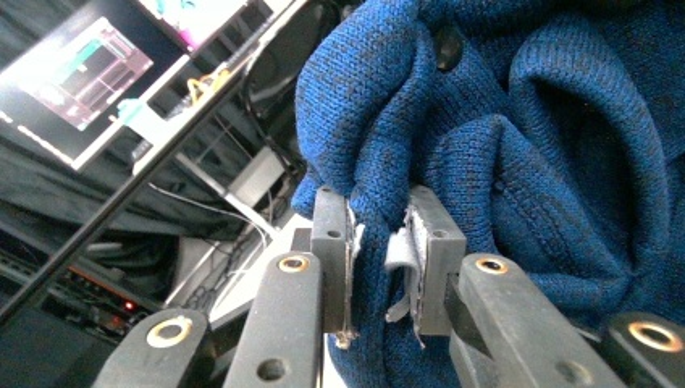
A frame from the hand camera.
* **camera depth of pixel [60, 59]:** 1209 mm
* **pixel [375, 59] z distance from camera:** 73 mm
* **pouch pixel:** no pouch visible
